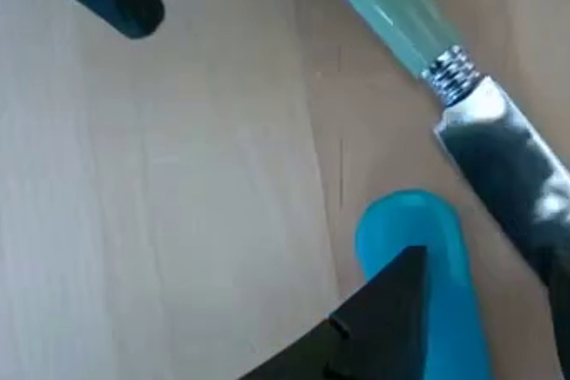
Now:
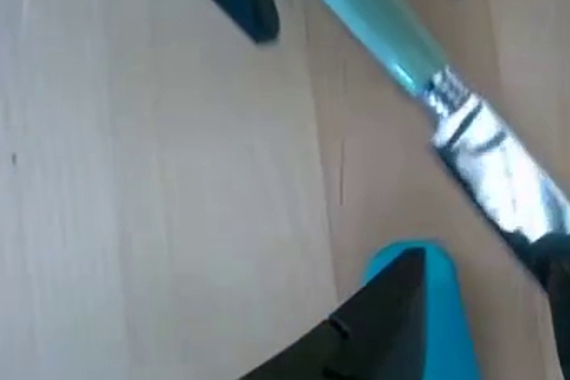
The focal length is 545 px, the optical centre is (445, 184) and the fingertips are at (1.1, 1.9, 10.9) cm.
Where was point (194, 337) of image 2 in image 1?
[187, 345]
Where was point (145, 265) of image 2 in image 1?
[129, 273]
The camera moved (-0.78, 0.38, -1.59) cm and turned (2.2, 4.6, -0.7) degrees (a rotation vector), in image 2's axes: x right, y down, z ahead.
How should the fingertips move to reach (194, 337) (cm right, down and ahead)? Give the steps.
Match in image 1: (187, 345)
Lens distortion: small
Corrected for the turn = (187, 345) rotated by (-2.2, -4.6, 0.7) degrees = (125, 372)
Shift in x = 125 − 194 = -69 px
Pixels from centre = 125 − 445 = -320 px
Depth = (focal length × move right − pixels from centre × move ahead) ÷ shift = (545 × (-0.78) − (-320) × (-1.59)) ÷ (-69) = (-425.1 − 508.8) ÷ (-69) = -933.9 ÷ (-69) = 13.5 cm
Right of the camera = (x − centre x) × depth ÷ focal length = (194 − 445) × 13.5 ÷ 545 = -6.2 cm
Down from the camera = (y − centre y) × depth ÷ focal length = (337 − 184) × 13.5 ÷ 545 = 3.8 cm
From the fingertips = (right, down, depth) − fingertips = (-6.2, 3.8, 13.5) − (1.1, 1.9, 10.9) = (-7.3, 1.9, 2.6) cm
Between the fingers? no
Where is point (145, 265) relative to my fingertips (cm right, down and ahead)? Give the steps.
Match in image 1: (129, 273)
Lens distortion: small
Corrected for the turn = (129, 273) rotated by (-2.2, -4.6, 0.7) degrees = (64, 296)
Shift in x = 64 − 145 = -81 px
Pixels from centre = 64 − 445 = -381 px
Depth = (focal length × move right − pixels from centre × move ahead) ÷ shift = (545 × (-0.78) − (-381) × (-1.59)) ÷ (-81) = (-425.1 − 605.79) ÷ (-81) = -1030.89 ÷ (-81) = 12.7 cm
Right of the camera = (x − centre x) × depth ÷ focal length = (145 − 445) × 12.7 ÷ 545 = -7.0 cm
Down from the camera = (y − centre y) × depth ÷ focal length = (265 − 184) × 12.7 ÷ 545 = 1.9 cm
From the fingertips = (right, down, depth) − fingertips = (-7.0, 1.9, 12.7) − (1.1, 1.9, 10.9) = (-8.1, 0.0, 1.8) cm
Between the fingers? no
